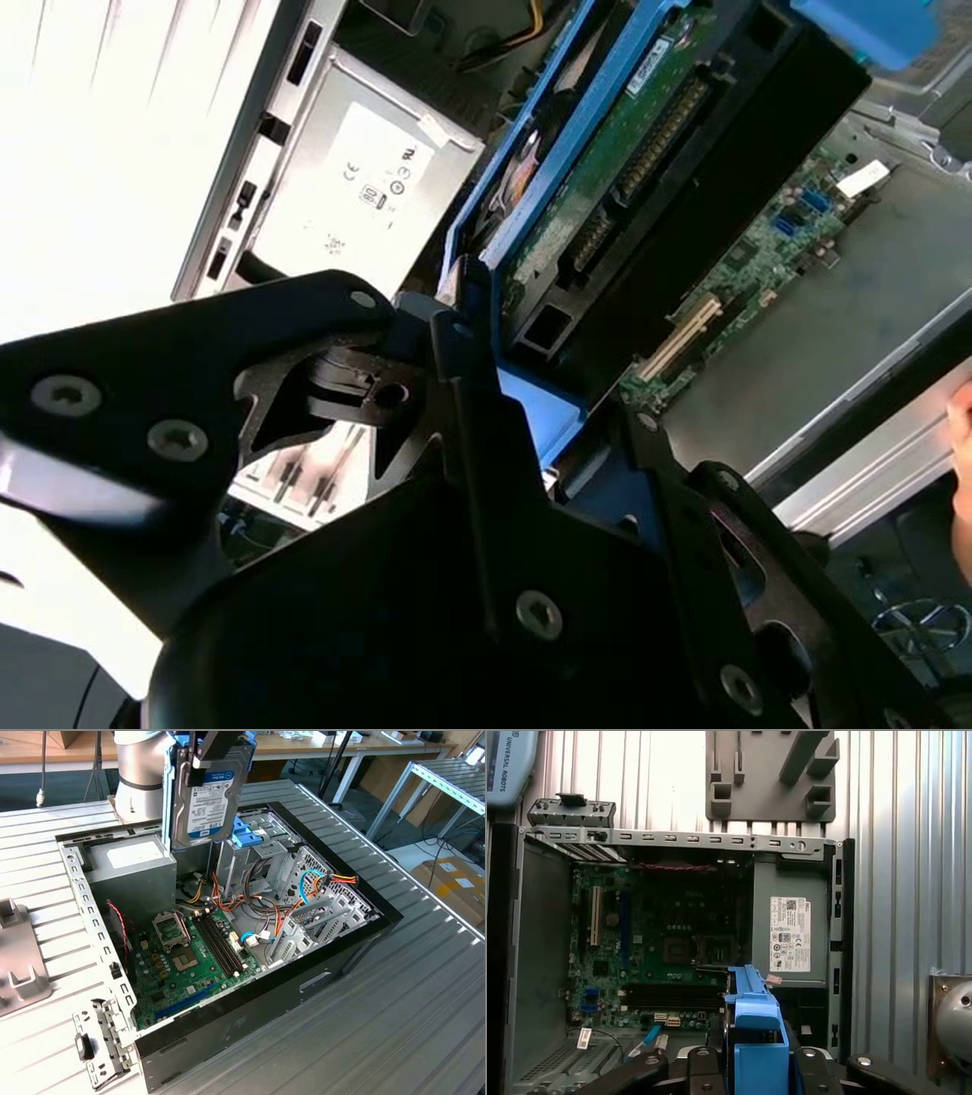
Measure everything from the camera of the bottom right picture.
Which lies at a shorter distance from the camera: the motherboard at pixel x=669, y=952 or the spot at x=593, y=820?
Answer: spot at x=593, y=820
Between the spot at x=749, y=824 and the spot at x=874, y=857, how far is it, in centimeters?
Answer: 20.8
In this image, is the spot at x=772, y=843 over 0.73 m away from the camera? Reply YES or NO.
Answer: NO
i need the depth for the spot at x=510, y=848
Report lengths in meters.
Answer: 0.288
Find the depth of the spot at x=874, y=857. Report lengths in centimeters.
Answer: 48.0
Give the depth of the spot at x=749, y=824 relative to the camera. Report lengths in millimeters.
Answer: 473
